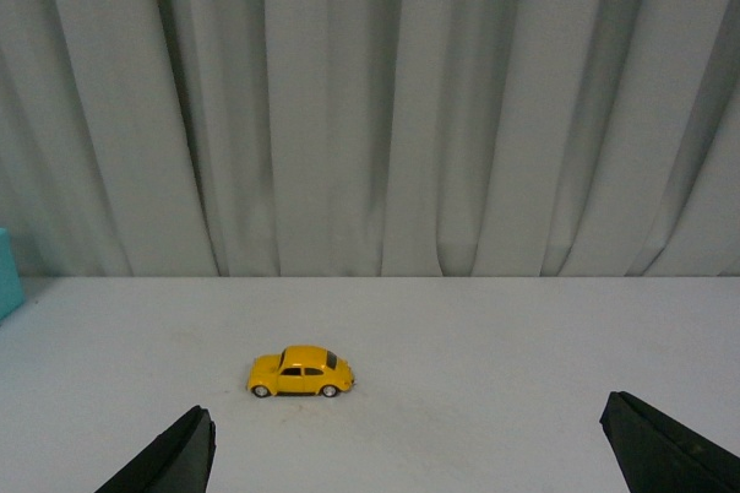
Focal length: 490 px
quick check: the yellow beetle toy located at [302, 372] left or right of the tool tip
left
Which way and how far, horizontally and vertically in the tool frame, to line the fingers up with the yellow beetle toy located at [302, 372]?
5.3cm left; 22.2cm down
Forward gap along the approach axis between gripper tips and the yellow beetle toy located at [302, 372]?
29.2cm
